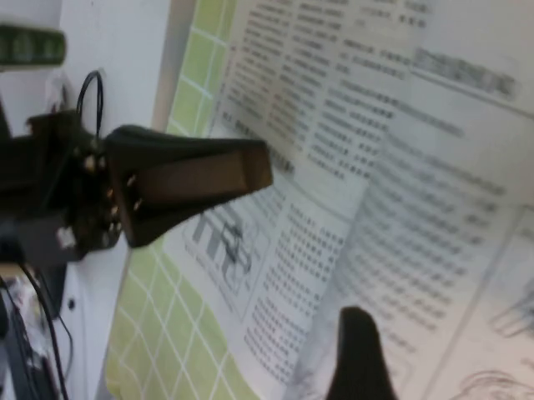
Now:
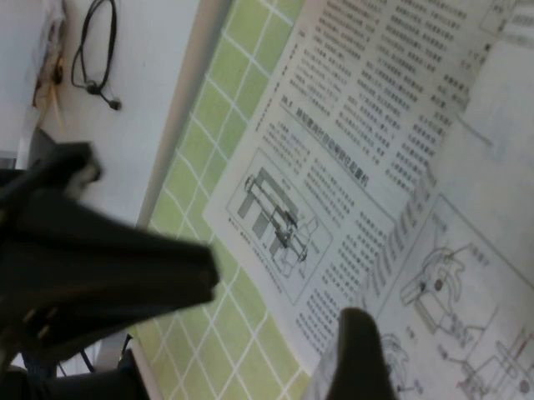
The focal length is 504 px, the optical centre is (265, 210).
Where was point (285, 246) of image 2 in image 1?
[234, 261]
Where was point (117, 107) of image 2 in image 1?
hidden
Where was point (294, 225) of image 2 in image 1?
[240, 237]
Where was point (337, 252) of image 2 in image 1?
[274, 252]
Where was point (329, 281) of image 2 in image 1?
[269, 286]
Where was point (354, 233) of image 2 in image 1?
[286, 228]
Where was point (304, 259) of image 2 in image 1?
[248, 270]
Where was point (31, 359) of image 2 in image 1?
moved
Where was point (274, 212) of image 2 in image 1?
[224, 229]
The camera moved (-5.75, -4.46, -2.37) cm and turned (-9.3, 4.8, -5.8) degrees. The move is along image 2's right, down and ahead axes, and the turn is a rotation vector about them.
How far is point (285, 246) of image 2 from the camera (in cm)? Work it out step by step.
In image 1: (234, 261)
Lens distortion: small
Without the rotation = (234, 261) rotated by (9.3, -4.8, 5.8) degrees = (191, 174)
Parallax in x = 191 - 285 = -94 px
Pixels from centre = 191 - 265 = -74 px
Depth = (focal length × move right - pixels from centre × move ahead) / parallax = (504 × (-5.75) - (-74) × (-2.37)) / (-94) = (-2898 - 175.38) / (-94) = -3073.38 / (-94) = 32.7 cm
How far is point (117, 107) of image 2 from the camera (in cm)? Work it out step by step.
In image 1: hidden, so can't triangulate
Estimated depth ≈ 63.8 cm
